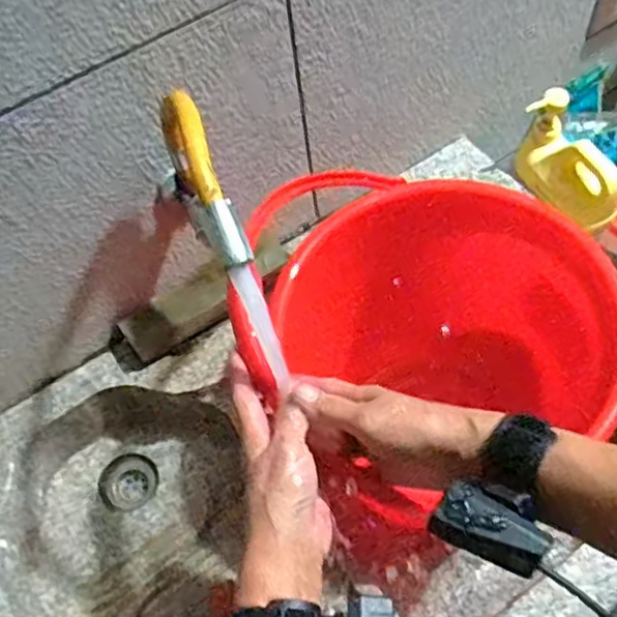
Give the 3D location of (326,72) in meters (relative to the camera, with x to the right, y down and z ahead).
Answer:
(0.021, -0.222, 0.690)

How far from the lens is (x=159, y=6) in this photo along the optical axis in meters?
0.555

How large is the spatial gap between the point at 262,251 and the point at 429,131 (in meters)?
0.255

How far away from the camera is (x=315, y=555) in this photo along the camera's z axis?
1.357 ft

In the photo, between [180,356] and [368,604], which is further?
[180,356]

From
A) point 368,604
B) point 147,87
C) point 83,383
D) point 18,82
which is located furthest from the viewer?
point 83,383

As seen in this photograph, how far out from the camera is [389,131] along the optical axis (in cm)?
80.5

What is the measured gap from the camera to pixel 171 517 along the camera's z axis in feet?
2.414

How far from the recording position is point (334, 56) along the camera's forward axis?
2.231 feet

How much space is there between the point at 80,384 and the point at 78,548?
0.593 ft

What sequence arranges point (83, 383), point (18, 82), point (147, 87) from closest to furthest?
point (18, 82), point (147, 87), point (83, 383)

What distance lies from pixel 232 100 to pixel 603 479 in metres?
0.465

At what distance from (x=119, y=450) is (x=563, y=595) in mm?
517

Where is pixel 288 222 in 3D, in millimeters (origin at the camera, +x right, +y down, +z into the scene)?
(-20, -94, 803)

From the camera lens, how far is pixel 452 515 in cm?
38.5

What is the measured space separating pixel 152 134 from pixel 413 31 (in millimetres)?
288

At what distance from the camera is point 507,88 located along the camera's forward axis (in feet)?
2.857

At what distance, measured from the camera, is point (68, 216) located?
633 mm

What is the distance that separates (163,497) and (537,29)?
702 millimetres

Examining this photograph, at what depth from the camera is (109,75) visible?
1.860 ft

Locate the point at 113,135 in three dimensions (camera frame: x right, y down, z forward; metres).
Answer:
(-0.160, -0.139, 0.603)

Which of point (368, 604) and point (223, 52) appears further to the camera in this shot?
point (223, 52)
